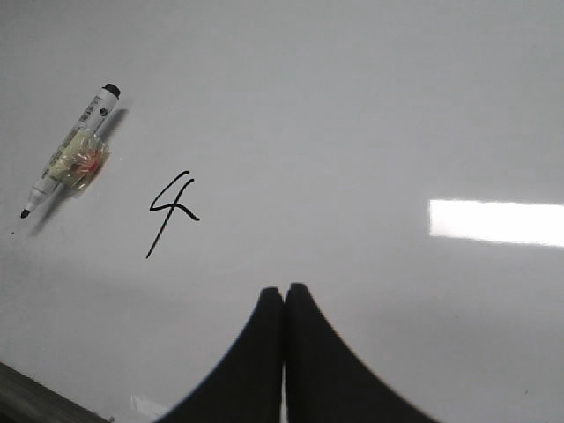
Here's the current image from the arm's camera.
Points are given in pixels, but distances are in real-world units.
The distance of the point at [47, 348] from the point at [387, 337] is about 23.5 cm.
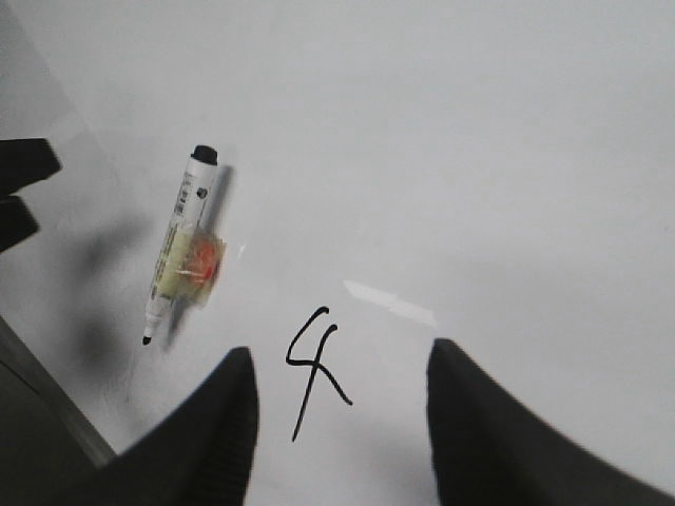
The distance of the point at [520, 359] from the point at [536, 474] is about 13.2 cm.
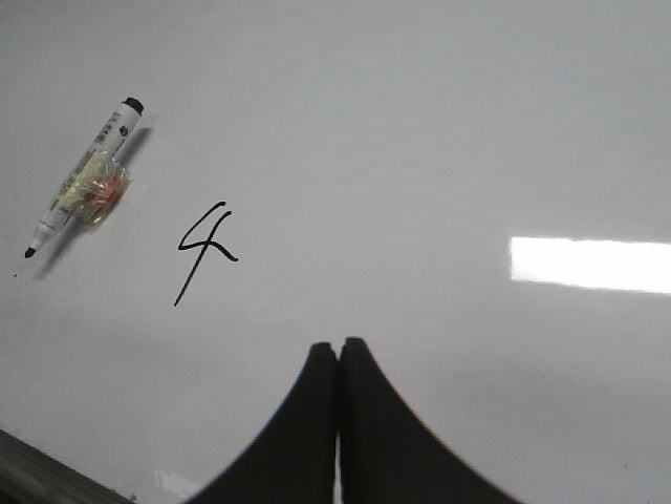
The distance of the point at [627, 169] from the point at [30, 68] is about 56.6 cm.
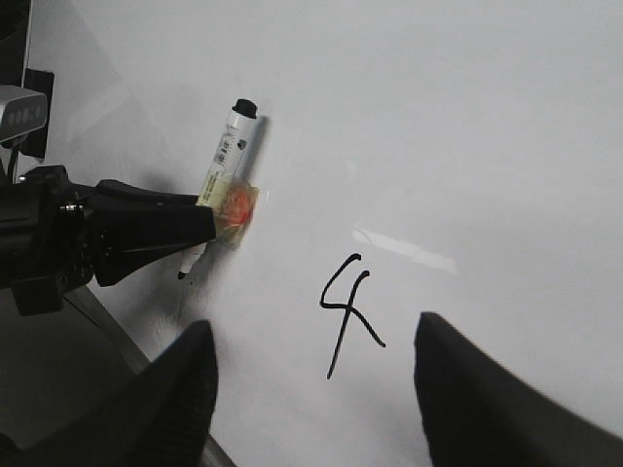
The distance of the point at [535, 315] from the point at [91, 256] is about 21.9 cm.
